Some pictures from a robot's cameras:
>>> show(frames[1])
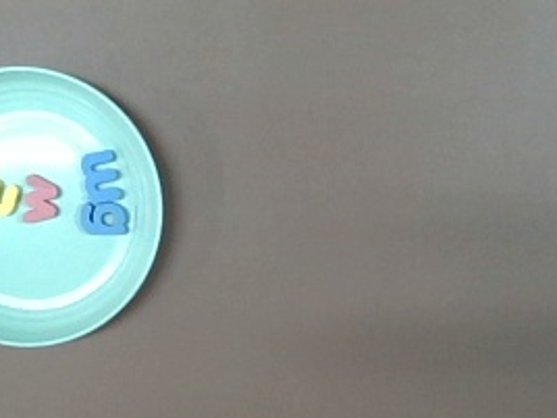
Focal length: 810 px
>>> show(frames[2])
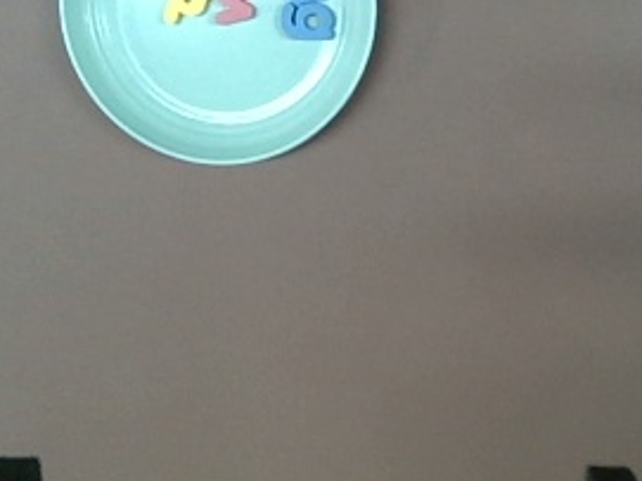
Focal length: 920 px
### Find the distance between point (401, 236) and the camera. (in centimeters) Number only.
62.7

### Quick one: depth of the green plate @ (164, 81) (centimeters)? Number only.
60.5

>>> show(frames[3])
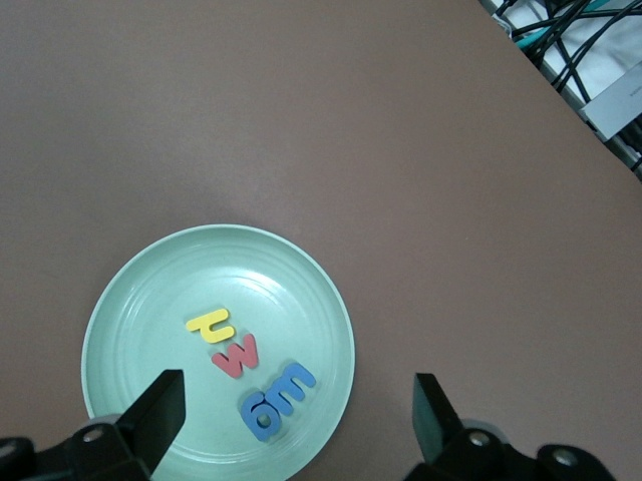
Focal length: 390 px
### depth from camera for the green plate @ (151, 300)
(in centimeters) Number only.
30.5

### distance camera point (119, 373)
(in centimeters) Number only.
29.3

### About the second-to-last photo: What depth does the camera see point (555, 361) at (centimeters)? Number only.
64.3

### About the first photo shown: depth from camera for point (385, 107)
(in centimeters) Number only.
59.6

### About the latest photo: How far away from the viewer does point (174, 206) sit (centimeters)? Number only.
32.8

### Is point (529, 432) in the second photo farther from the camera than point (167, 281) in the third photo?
yes

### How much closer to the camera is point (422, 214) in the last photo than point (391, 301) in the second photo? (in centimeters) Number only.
29.7

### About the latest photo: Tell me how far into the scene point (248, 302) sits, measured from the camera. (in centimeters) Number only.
31.5

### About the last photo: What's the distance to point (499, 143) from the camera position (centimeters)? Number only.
36.0

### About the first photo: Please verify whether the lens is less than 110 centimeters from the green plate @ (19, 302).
yes

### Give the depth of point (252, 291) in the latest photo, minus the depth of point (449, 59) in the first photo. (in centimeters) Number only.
-28.0

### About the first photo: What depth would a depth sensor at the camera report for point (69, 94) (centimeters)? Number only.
56.6

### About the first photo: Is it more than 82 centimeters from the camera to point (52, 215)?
no

